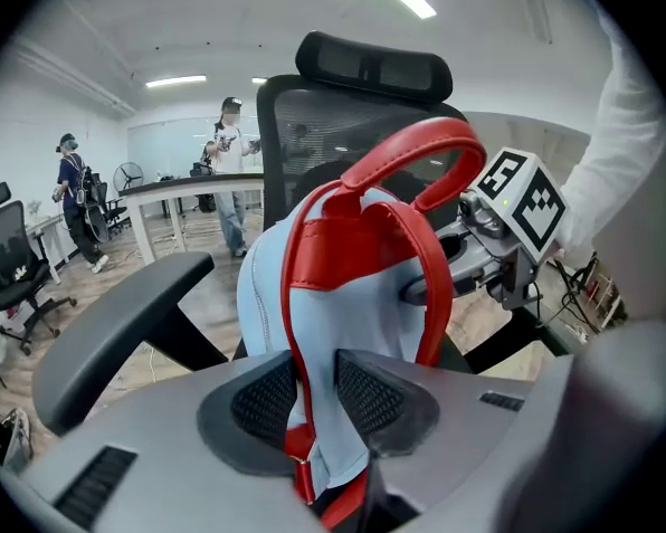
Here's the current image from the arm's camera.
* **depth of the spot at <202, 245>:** 67.0 inches
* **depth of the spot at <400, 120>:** 12.7 inches
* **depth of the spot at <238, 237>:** 62.5 inches
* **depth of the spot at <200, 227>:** 88.4 inches
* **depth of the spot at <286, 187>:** 12.3 inches
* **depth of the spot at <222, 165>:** 48.8 inches
